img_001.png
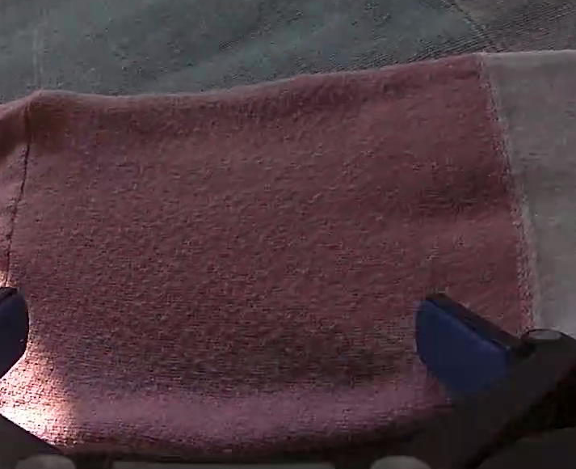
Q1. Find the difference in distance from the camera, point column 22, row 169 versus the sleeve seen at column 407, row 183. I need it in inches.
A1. Approx. 1.6in

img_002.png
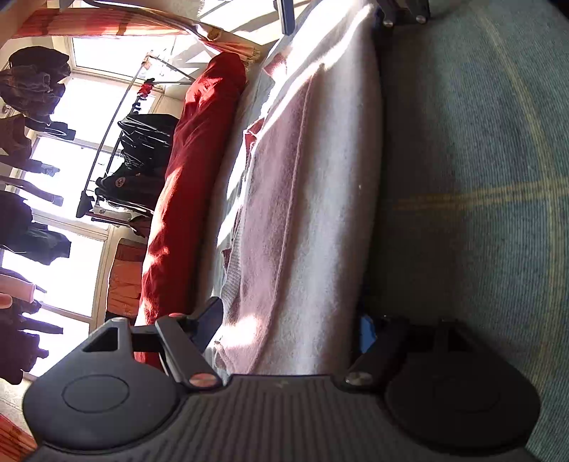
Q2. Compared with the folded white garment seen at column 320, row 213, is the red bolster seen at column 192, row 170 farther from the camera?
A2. Yes

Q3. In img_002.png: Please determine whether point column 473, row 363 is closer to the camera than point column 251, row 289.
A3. Yes

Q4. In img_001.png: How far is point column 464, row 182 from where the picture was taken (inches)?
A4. Approx. 7.4in

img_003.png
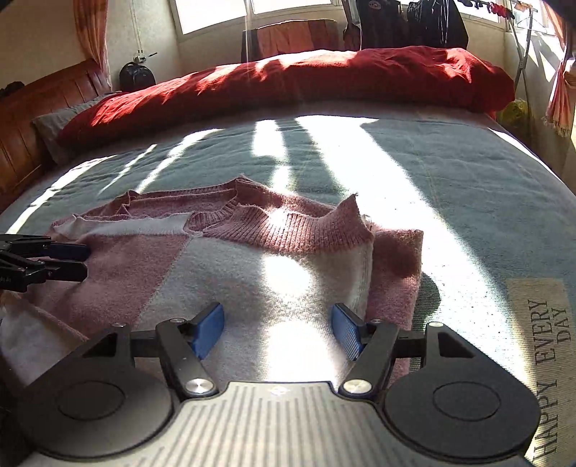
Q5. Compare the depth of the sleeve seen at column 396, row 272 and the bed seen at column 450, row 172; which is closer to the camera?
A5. The sleeve

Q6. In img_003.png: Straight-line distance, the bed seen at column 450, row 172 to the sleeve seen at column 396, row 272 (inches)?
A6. Approx. 8.5in

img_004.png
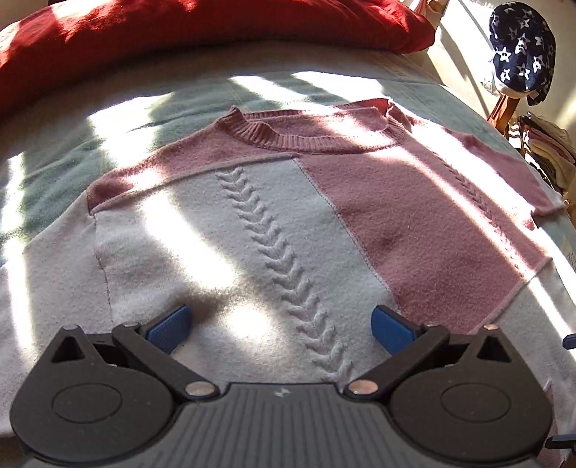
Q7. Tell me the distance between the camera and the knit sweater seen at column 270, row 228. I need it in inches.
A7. Approx. 7.3in

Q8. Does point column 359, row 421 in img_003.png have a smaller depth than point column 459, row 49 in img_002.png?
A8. Yes

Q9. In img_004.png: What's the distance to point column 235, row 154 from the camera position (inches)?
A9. Approx. 9.0in

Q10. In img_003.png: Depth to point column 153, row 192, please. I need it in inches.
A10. Approx. 13.0in

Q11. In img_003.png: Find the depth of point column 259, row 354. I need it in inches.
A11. Approx. 5.4in

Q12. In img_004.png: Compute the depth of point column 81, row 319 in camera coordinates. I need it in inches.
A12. Approx. 4.9in

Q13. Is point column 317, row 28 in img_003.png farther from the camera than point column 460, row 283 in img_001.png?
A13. Yes

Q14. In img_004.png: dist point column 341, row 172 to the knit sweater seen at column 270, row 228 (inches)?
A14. Approx. 3.5in

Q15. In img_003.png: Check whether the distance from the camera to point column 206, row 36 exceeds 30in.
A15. Yes

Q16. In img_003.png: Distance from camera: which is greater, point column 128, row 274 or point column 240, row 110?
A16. Point column 240, row 110

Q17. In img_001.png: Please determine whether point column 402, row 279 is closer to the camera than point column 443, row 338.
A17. No

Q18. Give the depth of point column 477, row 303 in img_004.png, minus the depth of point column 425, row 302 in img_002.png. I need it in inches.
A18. 2.9in

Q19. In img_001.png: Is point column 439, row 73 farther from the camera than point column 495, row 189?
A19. Yes

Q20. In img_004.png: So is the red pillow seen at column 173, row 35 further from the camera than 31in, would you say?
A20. No

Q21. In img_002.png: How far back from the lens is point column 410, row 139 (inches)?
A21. Approx. 5.0in

